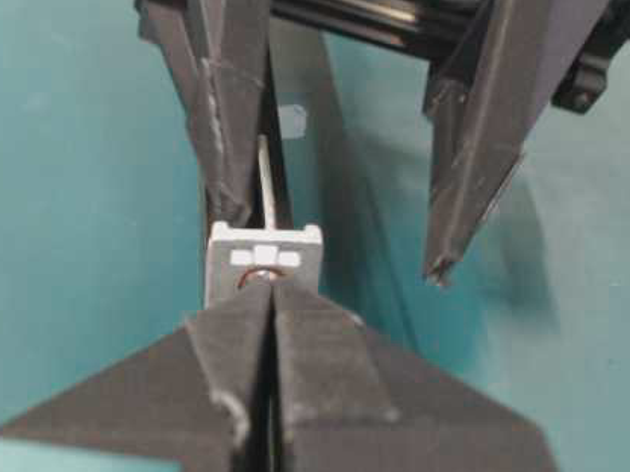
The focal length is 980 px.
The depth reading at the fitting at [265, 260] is 0.180m.
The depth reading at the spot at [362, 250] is 0.262m.
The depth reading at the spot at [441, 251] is 0.180m.
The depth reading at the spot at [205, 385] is 0.095m.
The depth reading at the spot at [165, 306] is 0.237m.
